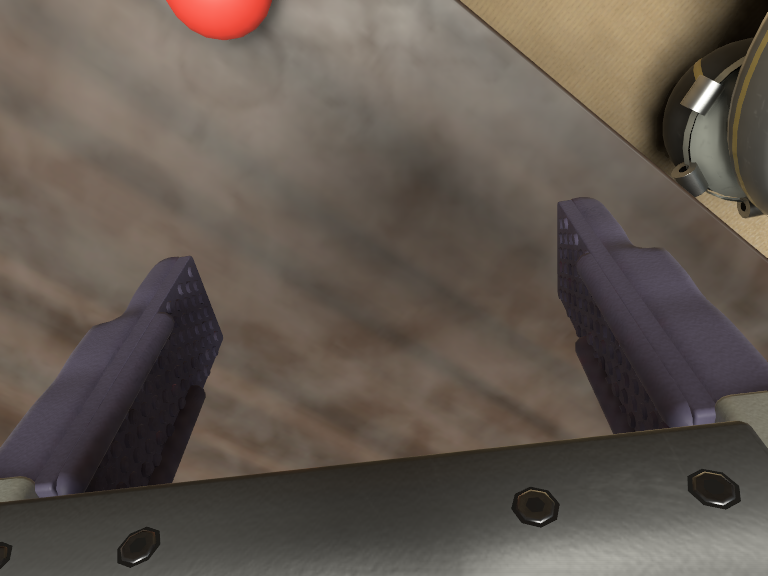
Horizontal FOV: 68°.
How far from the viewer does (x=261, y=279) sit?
1.035 ft

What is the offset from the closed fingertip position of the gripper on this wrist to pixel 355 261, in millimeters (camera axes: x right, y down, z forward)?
(-14, -11, 157)

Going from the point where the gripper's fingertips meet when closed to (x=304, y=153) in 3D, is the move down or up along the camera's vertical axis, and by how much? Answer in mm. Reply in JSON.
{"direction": "up", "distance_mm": 62}

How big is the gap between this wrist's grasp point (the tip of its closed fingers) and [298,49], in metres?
0.148

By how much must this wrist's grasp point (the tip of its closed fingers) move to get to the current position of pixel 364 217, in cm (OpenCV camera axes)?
(-0.9, -3.3, 14.3)

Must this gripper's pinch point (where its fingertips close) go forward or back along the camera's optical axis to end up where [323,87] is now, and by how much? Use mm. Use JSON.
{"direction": "forward", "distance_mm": 109}

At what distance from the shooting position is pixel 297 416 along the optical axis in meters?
0.370

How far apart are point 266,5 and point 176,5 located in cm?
3.4

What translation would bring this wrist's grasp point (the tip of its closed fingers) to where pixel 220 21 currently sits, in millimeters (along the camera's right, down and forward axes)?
(-61, -98, 64)

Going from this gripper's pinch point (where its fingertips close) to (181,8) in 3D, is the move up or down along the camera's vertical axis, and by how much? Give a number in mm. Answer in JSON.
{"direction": "up", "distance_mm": 102}

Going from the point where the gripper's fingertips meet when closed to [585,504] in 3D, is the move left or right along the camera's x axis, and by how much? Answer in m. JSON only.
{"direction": "right", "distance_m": 0.022}

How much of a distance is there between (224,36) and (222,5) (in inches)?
0.63

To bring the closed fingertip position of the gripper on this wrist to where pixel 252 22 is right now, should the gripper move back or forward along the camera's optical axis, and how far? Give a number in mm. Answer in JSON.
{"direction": "forward", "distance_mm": 72}

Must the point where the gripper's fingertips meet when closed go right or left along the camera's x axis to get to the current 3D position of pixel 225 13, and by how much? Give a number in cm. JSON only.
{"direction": "left", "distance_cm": 5.8}

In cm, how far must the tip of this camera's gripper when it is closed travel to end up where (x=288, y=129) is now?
14.6

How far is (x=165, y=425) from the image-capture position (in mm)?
124

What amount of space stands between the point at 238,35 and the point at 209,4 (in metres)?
0.019

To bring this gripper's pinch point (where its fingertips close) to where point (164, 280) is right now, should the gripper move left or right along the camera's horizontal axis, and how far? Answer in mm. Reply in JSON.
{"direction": "left", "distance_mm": 53}

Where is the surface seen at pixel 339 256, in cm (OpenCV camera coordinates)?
(-2.4, -1.7, 30.9)

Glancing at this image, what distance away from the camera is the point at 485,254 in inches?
12.19
